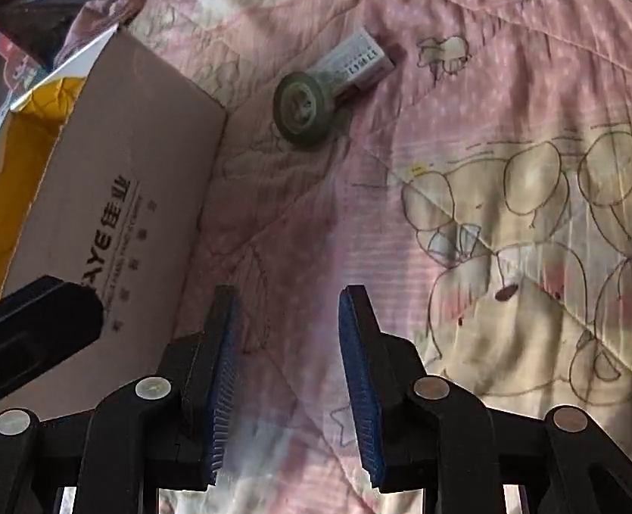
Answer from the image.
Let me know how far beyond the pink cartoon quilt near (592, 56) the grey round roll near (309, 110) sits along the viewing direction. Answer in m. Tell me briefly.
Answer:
By about 0.089 m.
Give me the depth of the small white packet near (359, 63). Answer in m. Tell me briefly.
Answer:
It's 0.280 m away.
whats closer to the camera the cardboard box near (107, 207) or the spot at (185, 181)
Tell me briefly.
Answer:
Looks like the cardboard box near (107, 207).
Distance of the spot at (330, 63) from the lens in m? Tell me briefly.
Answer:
It's 0.294 m away.
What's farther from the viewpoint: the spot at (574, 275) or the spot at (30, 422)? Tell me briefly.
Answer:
The spot at (574, 275) is more distant.
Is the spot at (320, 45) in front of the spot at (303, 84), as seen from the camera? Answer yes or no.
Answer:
No.
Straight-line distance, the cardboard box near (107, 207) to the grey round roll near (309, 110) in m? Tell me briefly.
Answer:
It's about 0.144 m.
